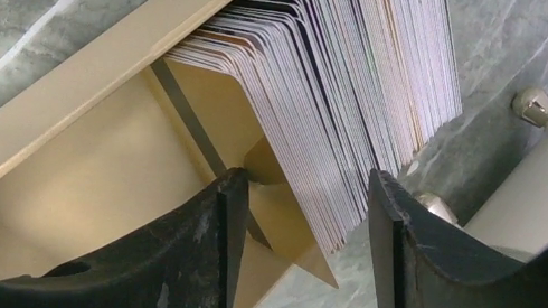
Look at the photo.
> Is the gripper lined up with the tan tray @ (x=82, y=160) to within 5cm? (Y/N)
N.
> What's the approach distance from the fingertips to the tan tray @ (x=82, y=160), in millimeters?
Approx. 9mm.
